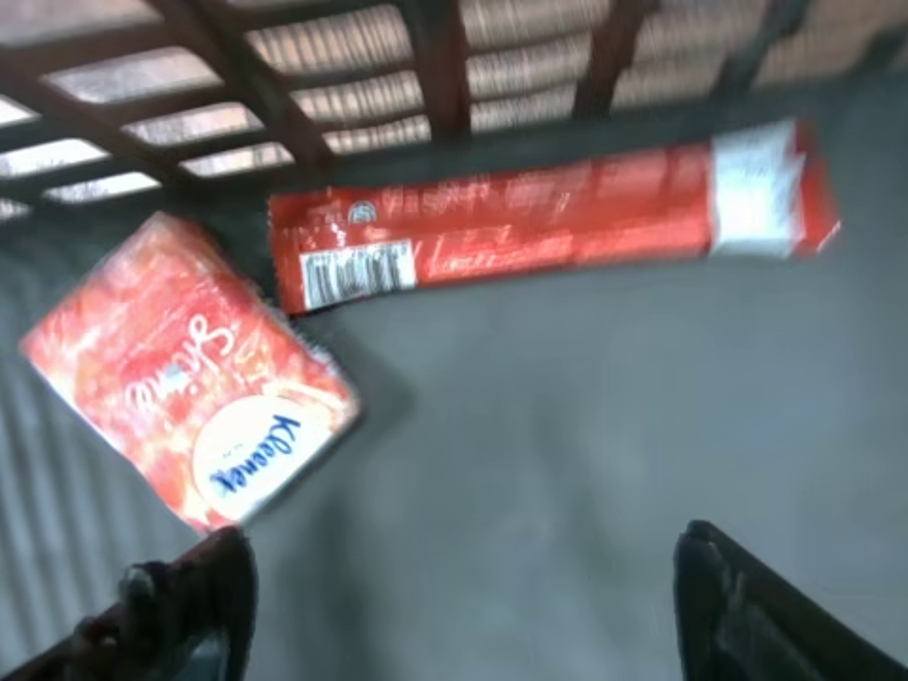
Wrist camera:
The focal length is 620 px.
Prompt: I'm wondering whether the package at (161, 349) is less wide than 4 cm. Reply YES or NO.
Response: NO

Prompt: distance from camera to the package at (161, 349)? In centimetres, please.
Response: 15.6 cm

